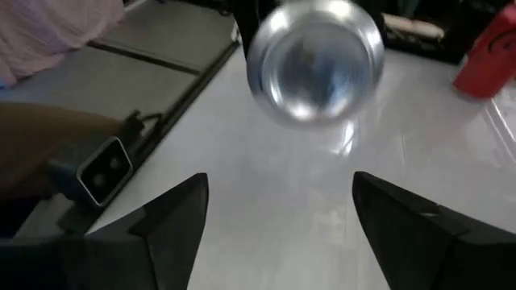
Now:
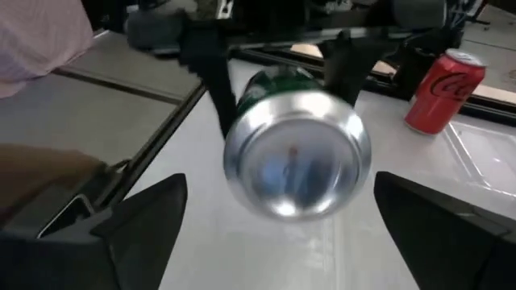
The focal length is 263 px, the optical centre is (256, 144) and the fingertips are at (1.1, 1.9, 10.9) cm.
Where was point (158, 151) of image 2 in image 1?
[185, 109]
